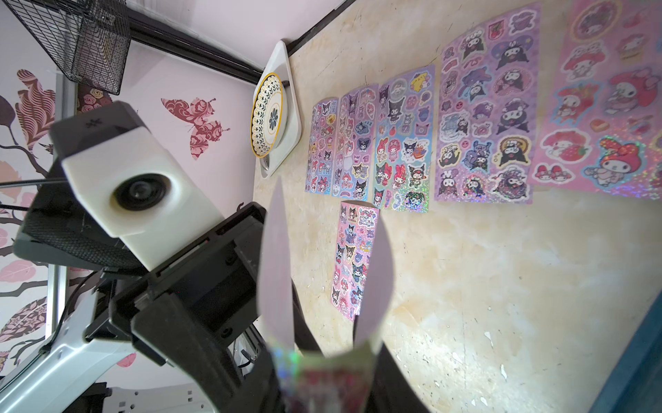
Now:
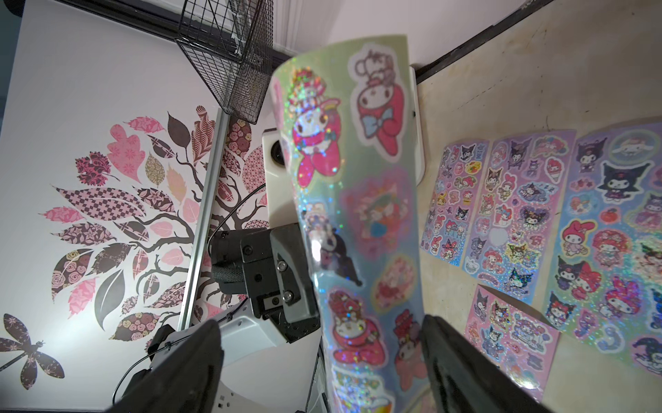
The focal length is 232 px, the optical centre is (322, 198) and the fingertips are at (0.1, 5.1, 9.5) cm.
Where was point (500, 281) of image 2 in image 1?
[351, 192]
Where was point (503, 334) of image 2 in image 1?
[355, 225]
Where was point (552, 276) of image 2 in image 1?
[374, 178]
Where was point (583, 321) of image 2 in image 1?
[387, 197]
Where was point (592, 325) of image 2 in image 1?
[390, 197]
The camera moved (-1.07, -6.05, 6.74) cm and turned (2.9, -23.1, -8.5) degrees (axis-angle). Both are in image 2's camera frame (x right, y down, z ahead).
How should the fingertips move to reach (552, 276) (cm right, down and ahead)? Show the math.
Match in image 1: (374, 178)
Lens distortion: small, but non-square pixels can throw off triangulation
Depth: about 22.1 cm
Right of the camera: about 22.0 cm
Down from the camera: about 7.0 cm
Offset = (right, down, depth) - fingertips = (22.0, 7.0, 22.1) - (0.1, 5.1, 9.5) = (21.9, 1.9, 12.6) cm
Is that point where the fingertips would close? no
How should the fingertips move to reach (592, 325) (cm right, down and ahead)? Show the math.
Match in image 1: (390, 197)
Lens distortion: small, but non-square pixels can throw off triangulation
Depth: about 18.8 cm
Right of the camera: about 21.9 cm
Down from the camera: about 9.6 cm
Offset = (right, down, depth) - fingertips = (21.9, 9.6, 18.8) - (0.1, 5.1, 9.5) = (21.8, 4.5, 9.3) cm
Is that point where the fingertips would close? no
